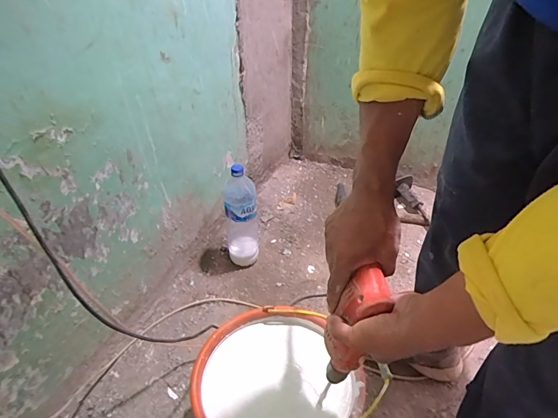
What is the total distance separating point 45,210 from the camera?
0.592m

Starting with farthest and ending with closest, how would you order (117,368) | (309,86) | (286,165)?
(286,165)
(309,86)
(117,368)

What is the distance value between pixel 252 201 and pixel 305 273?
276 mm

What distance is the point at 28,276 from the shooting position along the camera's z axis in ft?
1.934

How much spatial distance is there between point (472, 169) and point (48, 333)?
76.5 centimetres

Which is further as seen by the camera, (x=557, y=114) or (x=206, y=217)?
(x=206, y=217)

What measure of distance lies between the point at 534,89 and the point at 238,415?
0.610 m

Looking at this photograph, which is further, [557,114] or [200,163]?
[200,163]

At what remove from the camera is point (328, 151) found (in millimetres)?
1381

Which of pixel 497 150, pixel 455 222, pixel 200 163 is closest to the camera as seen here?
pixel 497 150

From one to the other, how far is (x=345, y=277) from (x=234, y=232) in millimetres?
622

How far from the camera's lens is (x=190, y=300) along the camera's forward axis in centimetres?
95.5

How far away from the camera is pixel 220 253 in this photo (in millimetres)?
1084

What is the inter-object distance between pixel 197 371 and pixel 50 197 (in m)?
0.388

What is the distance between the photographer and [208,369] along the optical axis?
0.635 metres

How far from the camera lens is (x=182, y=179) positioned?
88.6 centimetres

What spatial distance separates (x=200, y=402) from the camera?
59.3 cm

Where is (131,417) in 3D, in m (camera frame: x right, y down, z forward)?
(-0.309, 0.437, 0.733)

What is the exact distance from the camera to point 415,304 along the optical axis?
37.8cm

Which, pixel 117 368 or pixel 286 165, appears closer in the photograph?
pixel 117 368

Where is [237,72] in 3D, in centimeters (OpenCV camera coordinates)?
(-11.2, -37.1, 98.5)

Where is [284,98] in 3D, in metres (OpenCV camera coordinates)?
(0.020, -0.386, 1.268)

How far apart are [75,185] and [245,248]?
1.646 ft
